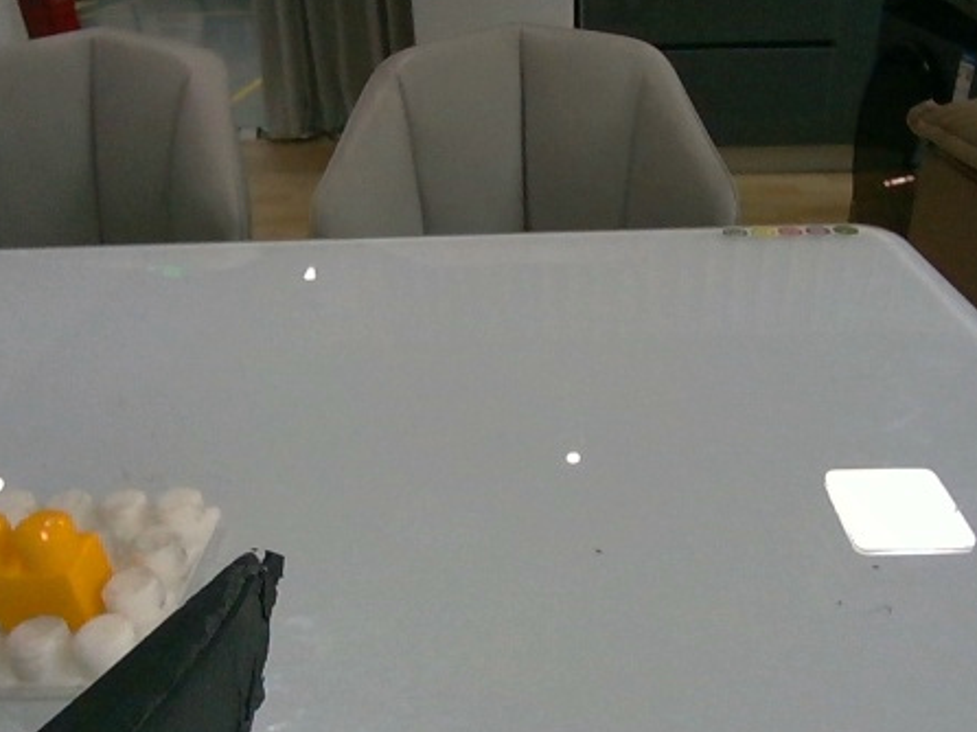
in-plane offset from the tool axis to the yellow block at <27, 568> (mm) ... left: 231 and down: 206
